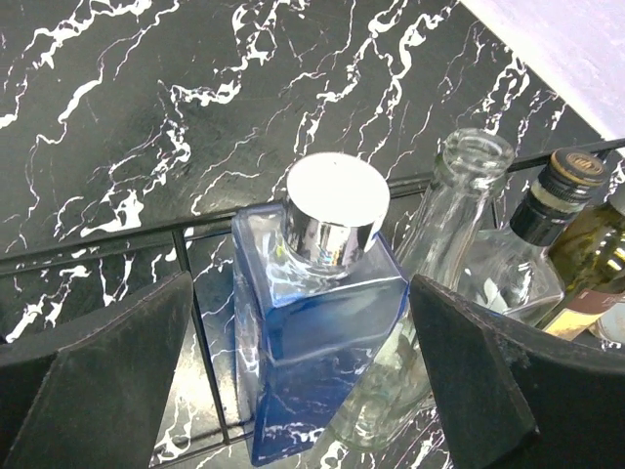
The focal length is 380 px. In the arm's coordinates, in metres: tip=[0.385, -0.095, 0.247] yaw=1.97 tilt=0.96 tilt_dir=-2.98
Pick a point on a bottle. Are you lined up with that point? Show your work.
Bottle: at (322, 285)
Spot straight below the gripper: (300, 284)
Gap right in the image ≈ 0.004 m
Gap up in the image ≈ 0.001 m
Image right, in the arm's axes = (cos(yaw), sin(yaw)) = (cos(1.97), sin(1.97)) = (-0.389, 0.921)
Image up, in the arm's axes = (-sin(yaw), cos(yaw)) = (-0.921, -0.389)
Move = gap right · image right + gap up · image up = 0.004 · (-0.389, 0.921) + 0.001 · (-0.921, -0.389) = (-0.002, 0.003) m
Goal = tip + move = (0.385, -0.095) + (-0.002, 0.003) = (0.383, -0.092) m
Length of the move = √((-0.002)² + 0.003²) = 0.004 m
Lined up (within 0.02 m)? 0.004 < 0.02, so yes
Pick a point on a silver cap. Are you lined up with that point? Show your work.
Silver cap: at (337, 199)
Spot straight below the gripper: (300, 284)
Gap right in the image ≈ 0.001 m
Gap up in the image ≈ 0.029 m
Image right, in the arm's axes = (cos(yaw), sin(yaw)) = (cos(1.97), sin(1.97)) = (-0.389, 0.921)
Image up, in the arm's axes = (-sin(yaw), cos(yaw)) = (-0.921, -0.389)
Move = gap right · image right + gap up · image up = 0.001 · (-0.389, 0.921) + 0.029 · (-0.921, -0.389) = (-0.027, -0.010) m
Goal = tip + move = (0.385, -0.095) + (-0.027, -0.010) = (0.358, -0.105) m
Length of the move = √((-0.027)² + (-0.010)²) = 0.029 m
Lined up (within 0.02 m)? 0.029 ≥ 0.02, so no
